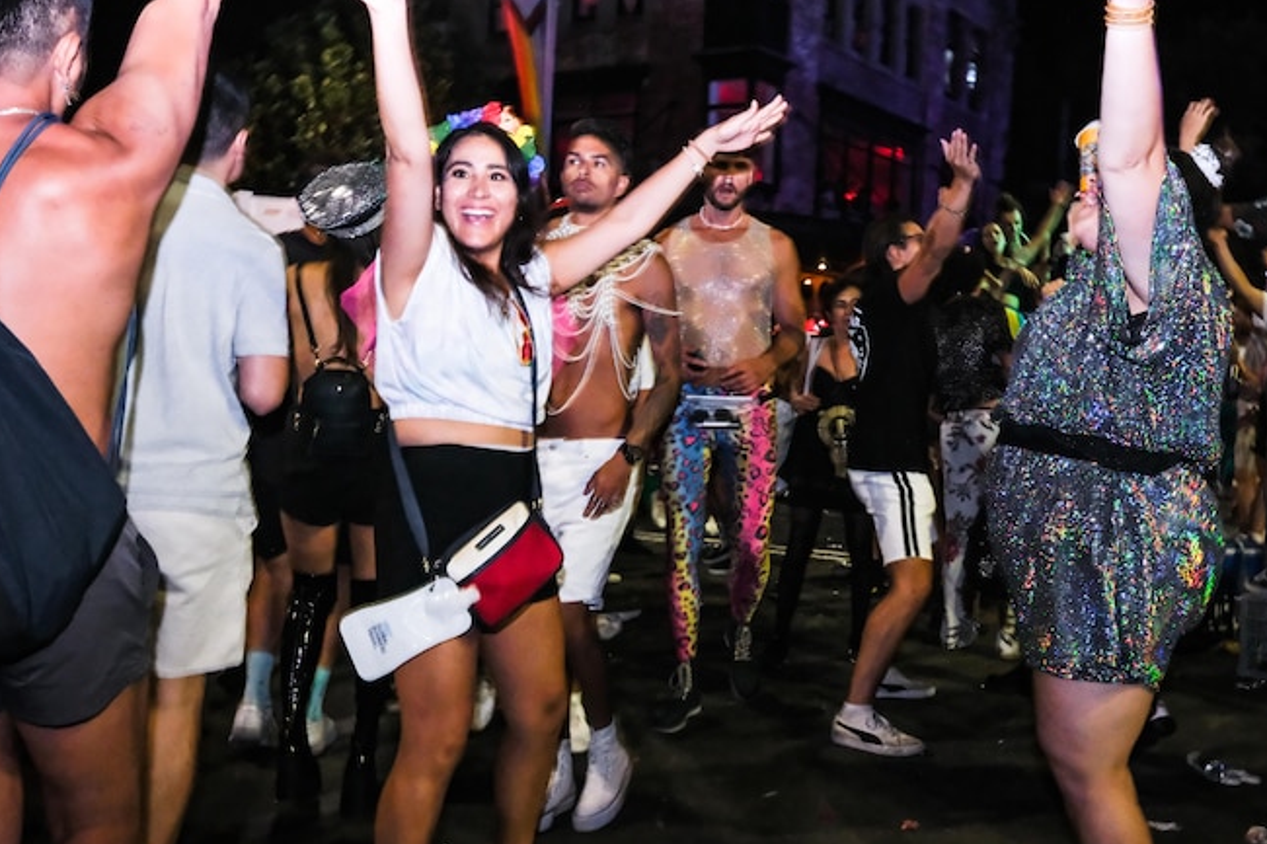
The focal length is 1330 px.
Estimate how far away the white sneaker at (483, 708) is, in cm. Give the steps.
Edge pixels: (486, 677), (477, 732)
Real span parallel to the image plane ≈ 23.3 cm
Span in the image = √((486 - 477)² + (732 - 677)²) = 56 px
Distance = focal length · real span / span in the image = 1330 · 23.3 / 56 = 553.4 cm
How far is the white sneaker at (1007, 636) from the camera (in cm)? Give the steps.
Edge pixels: (1007, 607), (1014, 659)
Real span parallel to the image plane ≈ 28.0 cm
Span in the image = √((1014 - 1007)² + (659 - 607)²) = 52 px
Distance = focal length · real span / span in the image = 1330 · 28.0 / 52 = 716.2 cm
